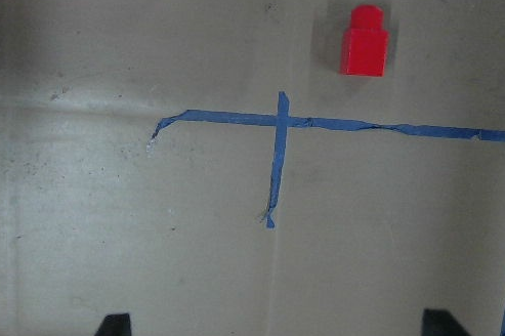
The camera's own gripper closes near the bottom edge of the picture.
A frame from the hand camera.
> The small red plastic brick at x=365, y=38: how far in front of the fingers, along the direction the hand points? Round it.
The forward distance from the fingertips along the gripper's axis to the small red plastic brick at x=365, y=38 is 10 in.
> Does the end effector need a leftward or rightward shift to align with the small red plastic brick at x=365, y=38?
From the hand's current position, the small red plastic brick at x=365, y=38 is to the right.
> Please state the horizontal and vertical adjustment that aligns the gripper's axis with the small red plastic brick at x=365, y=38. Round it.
To line the gripper up with the small red plastic brick at x=365, y=38 in its own frame, it should move 4 in to the right and 5 in up.
